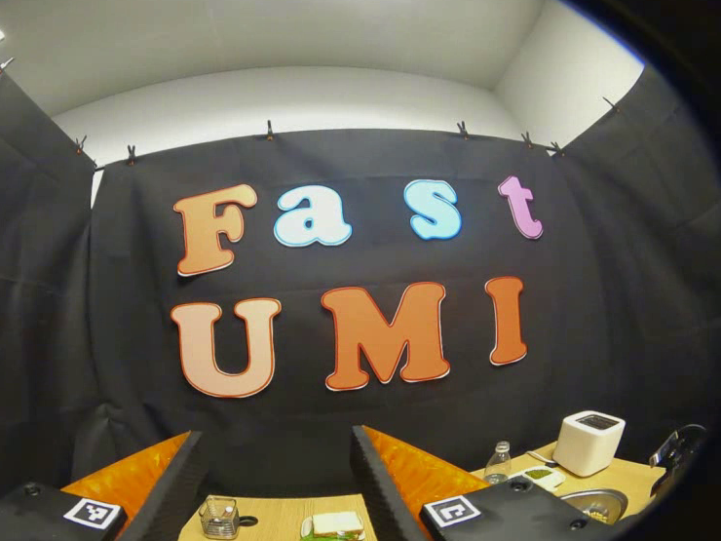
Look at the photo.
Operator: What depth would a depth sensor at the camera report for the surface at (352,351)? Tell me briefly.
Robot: I'd say 800 millimetres.
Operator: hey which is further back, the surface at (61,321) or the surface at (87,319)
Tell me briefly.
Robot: The surface at (87,319) is deeper.
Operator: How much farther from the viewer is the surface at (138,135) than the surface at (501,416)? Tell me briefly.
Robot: 732 millimetres more distance.
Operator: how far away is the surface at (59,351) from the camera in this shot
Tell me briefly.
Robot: Estimated at 487 millimetres.
